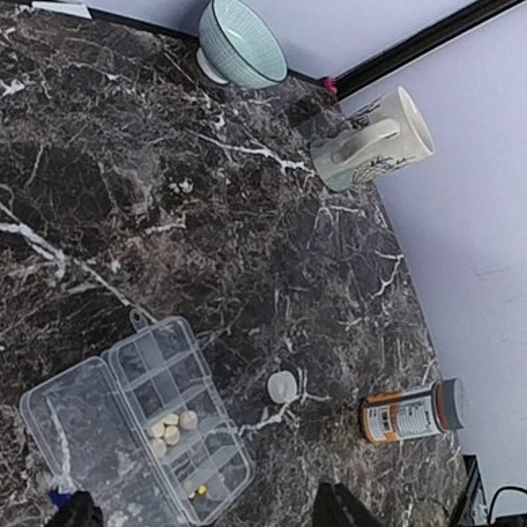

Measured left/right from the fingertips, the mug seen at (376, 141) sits 18.0 centimetres to the right.
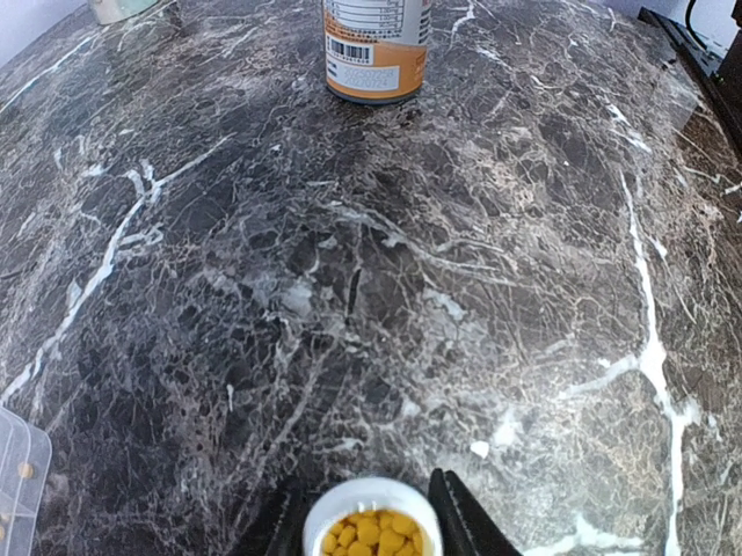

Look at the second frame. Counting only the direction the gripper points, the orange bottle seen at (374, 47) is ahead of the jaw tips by 12.2 centimetres.
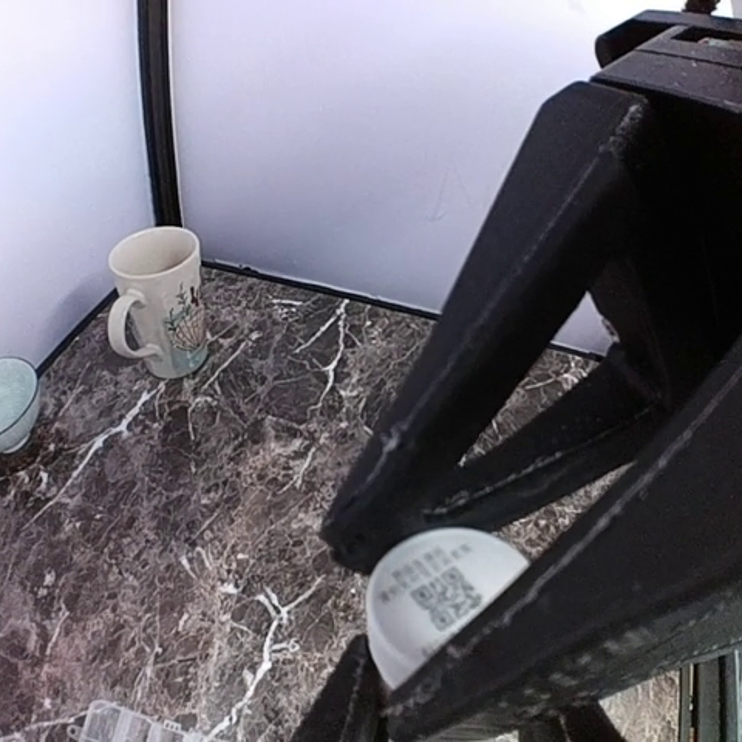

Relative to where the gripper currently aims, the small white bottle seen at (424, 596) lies 0.5 centimetres to the left and 3.0 centimetres up.
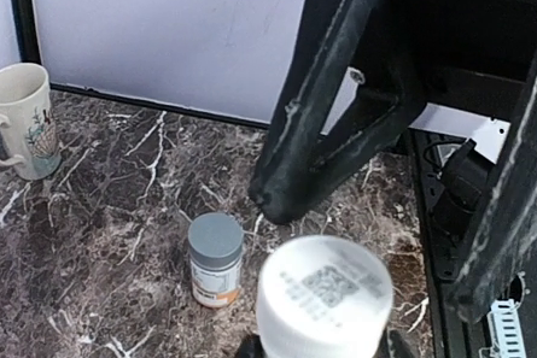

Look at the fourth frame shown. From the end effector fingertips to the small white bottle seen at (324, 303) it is 3.3 centimetres.
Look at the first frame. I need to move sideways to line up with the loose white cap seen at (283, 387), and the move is 6.4 centimetres to the right.
